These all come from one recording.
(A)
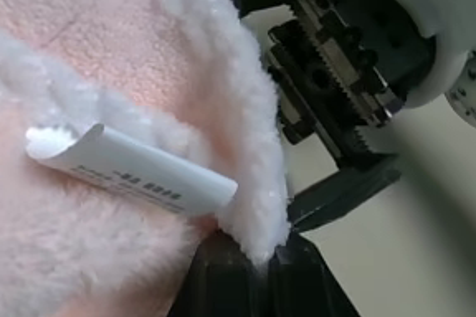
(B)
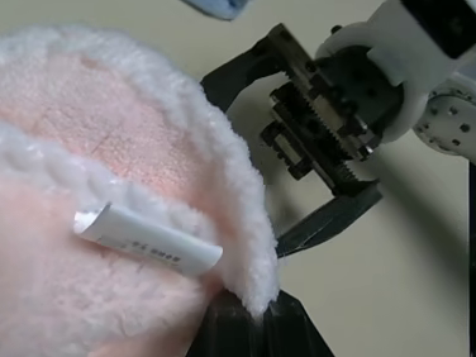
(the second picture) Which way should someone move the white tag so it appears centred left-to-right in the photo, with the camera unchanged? right
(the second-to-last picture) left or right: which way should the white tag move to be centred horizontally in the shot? right
